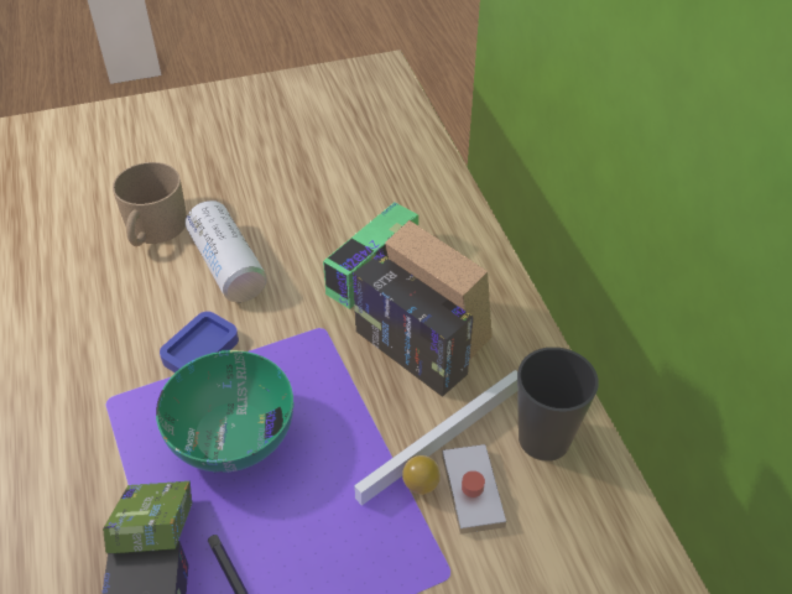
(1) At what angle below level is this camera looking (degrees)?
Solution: around 48°
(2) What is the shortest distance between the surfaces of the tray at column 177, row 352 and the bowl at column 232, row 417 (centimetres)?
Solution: around 2.4 centimetres
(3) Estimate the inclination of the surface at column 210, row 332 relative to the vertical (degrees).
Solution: around 89°
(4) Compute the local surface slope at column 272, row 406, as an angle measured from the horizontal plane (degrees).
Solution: around 41°
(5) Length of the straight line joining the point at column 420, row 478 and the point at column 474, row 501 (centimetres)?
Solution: around 5.7 centimetres
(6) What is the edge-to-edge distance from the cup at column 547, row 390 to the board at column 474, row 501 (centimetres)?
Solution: around 3.5 centimetres
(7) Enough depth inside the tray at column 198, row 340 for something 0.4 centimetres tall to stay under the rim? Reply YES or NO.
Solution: YES
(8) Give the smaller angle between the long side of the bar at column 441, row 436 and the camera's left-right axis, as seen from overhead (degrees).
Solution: around 40°
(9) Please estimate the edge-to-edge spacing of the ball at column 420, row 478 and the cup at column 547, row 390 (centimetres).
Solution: around 9.0 centimetres
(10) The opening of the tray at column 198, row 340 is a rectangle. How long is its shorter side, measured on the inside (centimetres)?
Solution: around 3.8 centimetres
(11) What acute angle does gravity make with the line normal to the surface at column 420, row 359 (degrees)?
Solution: around 90°
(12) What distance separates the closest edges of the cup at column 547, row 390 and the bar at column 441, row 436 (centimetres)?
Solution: around 3.0 centimetres
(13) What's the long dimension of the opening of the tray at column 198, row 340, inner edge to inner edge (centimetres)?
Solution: around 6.3 centimetres
